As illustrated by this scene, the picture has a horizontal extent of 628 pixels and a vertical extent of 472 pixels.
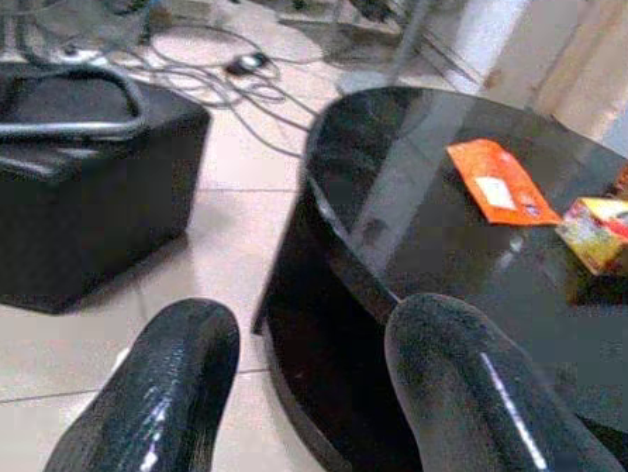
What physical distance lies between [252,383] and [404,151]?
459mm

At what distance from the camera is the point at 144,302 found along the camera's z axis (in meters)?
1.012

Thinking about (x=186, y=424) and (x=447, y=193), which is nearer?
(x=186, y=424)

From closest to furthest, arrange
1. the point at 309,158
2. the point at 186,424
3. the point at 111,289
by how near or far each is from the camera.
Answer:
1. the point at 186,424
2. the point at 309,158
3. the point at 111,289

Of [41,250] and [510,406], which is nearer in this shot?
[510,406]

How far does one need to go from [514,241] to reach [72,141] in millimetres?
661

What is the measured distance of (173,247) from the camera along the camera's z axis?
3.742 feet

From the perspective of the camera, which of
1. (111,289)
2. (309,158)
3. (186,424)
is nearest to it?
(186,424)

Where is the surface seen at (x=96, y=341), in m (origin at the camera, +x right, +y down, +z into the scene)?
(-0.363, 0.176, 0.922)

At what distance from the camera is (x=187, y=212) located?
114.5 cm

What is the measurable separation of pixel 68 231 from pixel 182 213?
294 mm

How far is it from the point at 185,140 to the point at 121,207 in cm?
16.4

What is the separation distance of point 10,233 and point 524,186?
799mm

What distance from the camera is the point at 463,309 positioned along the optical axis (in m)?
0.095

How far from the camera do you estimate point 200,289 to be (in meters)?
1.078

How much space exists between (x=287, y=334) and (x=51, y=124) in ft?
1.621

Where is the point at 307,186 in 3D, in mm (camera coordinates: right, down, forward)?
(-10, -65, 774)

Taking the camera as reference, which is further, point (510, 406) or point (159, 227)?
point (159, 227)

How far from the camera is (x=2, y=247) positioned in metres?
0.845

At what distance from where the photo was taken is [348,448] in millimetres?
844

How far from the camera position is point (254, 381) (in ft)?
3.176

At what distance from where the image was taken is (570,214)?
871mm

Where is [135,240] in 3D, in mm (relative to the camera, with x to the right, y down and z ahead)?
(-326, 8, 1029)
